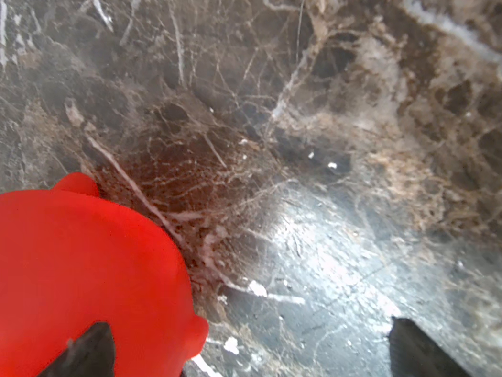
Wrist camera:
What's the move from fingertips to the red piggy bank, per gripper axis?
Options: 7.7 cm right, then 0.5 cm up, then 2.1 cm forward | 7.7 cm left, then 0.5 cm up, then 2.1 cm forward
7.7 cm left, then 0.5 cm up, then 2.1 cm forward
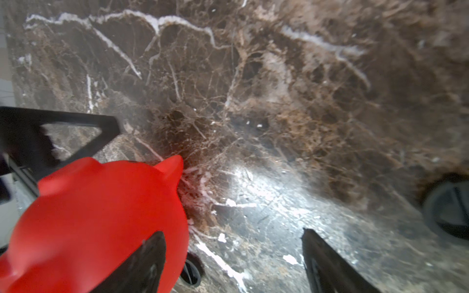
What's the move from fingertips to the red piggy bank, per gripper axis?
Options: 8.0 cm right, then 1.4 cm up, then 0.9 cm forward | 8.0 cm left, then 1.4 cm up, then 0.9 cm forward
8.0 cm left, then 1.4 cm up, then 0.9 cm forward
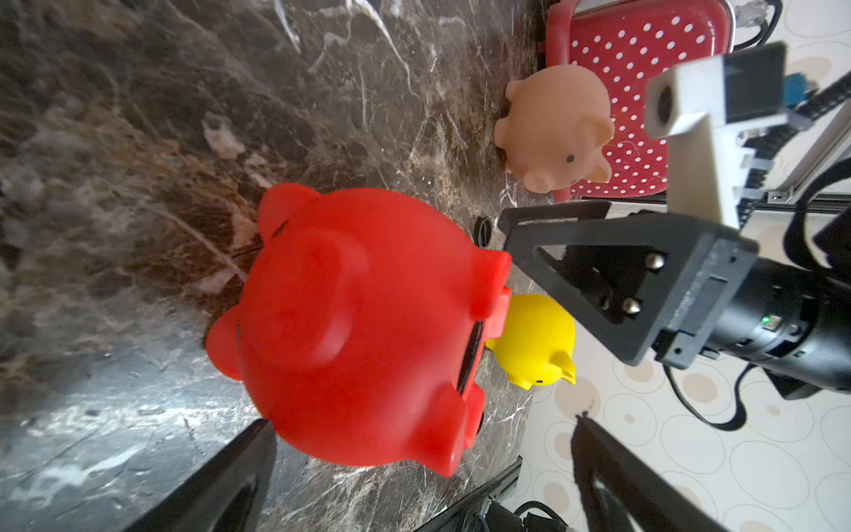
What's the move from fingertips to the red piggy bank at [370, 309], per gripper axis?
Options: 1.5 cm left, then 3.9 cm down, then 0.9 cm forward | 1.5 cm left, then 3.9 cm up, then 0.9 cm forward
1.5 cm left, then 3.9 cm up, then 0.9 cm forward
